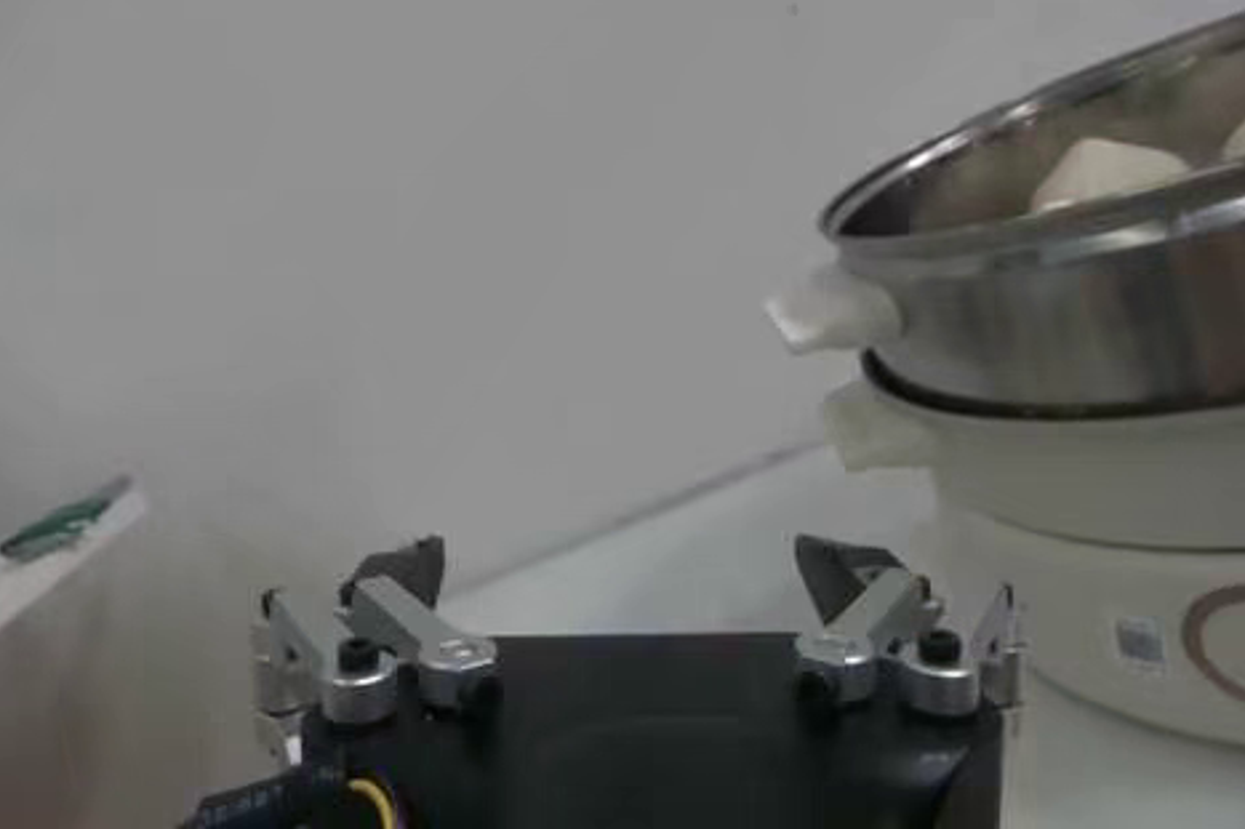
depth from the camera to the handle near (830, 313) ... 36.1 cm
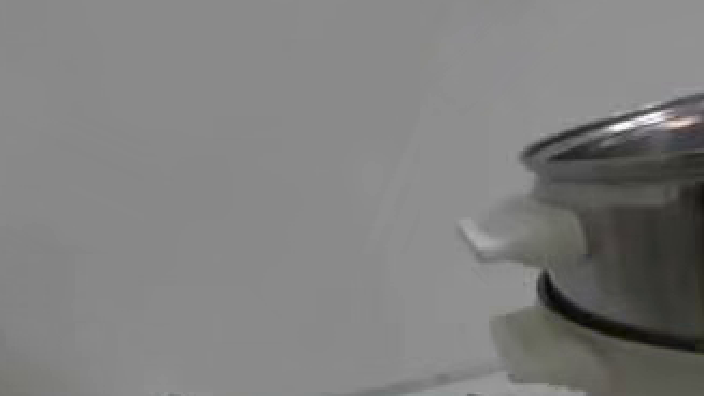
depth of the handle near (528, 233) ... 30.7 cm
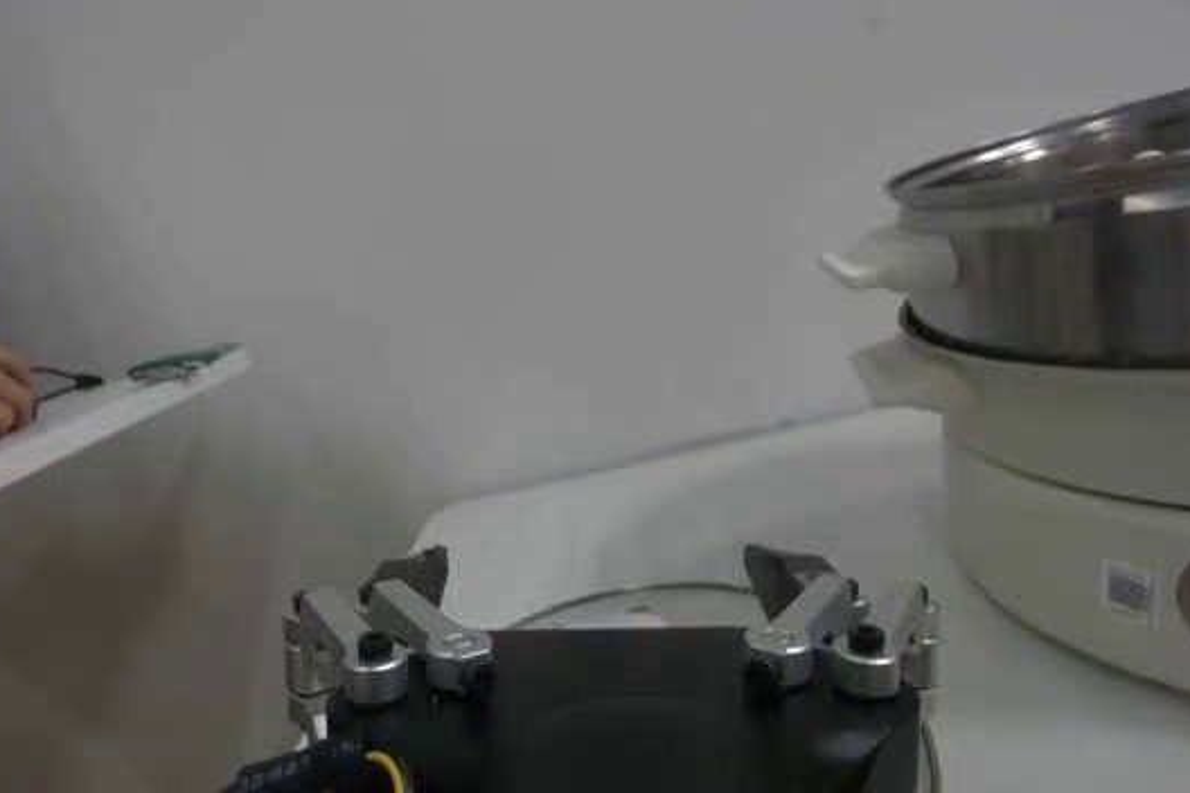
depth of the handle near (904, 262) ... 32.7 cm
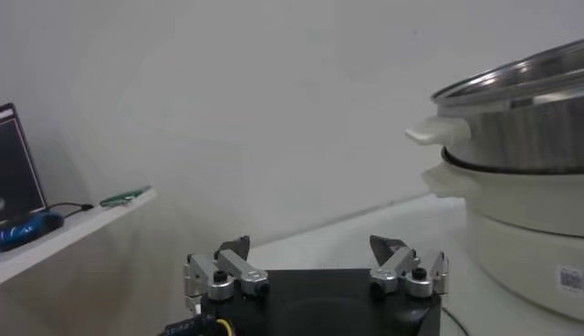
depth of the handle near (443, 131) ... 29.1 cm
